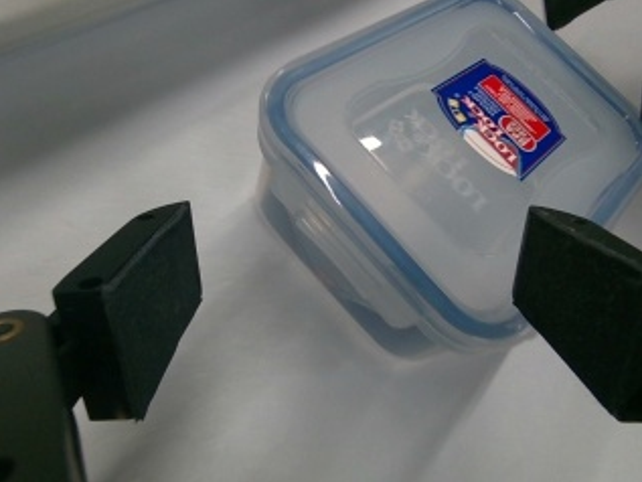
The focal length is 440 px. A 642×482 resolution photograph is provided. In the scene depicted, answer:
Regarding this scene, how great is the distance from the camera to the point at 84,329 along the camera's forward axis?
70mm

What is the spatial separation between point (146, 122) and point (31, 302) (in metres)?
0.071

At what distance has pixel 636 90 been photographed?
26.4 centimetres

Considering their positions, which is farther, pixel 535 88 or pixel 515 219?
pixel 535 88

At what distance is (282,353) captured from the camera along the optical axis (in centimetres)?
13.5

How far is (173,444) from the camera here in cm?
11.6

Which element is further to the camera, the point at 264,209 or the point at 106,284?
the point at 264,209

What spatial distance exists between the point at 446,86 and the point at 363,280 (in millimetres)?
65

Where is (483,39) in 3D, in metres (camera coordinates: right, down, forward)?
(0.055, -0.068, 0.146)

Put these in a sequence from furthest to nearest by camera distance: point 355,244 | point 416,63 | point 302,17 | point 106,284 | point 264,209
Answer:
point 302,17, point 264,209, point 416,63, point 355,244, point 106,284

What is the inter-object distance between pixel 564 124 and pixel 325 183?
0.287 ft

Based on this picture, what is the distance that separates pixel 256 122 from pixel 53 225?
7.9 centimetres

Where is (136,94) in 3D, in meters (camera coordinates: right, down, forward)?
(-0.067, -0.054, 0.160)

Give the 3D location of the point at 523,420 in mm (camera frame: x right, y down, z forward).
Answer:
(69, 61, 148)

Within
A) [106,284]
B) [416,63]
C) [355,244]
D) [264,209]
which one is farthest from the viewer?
[264,209]

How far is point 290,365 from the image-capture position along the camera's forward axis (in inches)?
5.28

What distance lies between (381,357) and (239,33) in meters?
0.146

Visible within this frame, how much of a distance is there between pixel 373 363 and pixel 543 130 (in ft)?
0.298

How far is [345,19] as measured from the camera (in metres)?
0.213

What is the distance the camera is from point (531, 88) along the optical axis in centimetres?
14.2

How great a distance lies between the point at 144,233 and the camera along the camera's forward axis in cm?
8.6

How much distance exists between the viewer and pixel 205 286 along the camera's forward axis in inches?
5.40

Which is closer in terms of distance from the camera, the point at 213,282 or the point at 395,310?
the point at 395,310
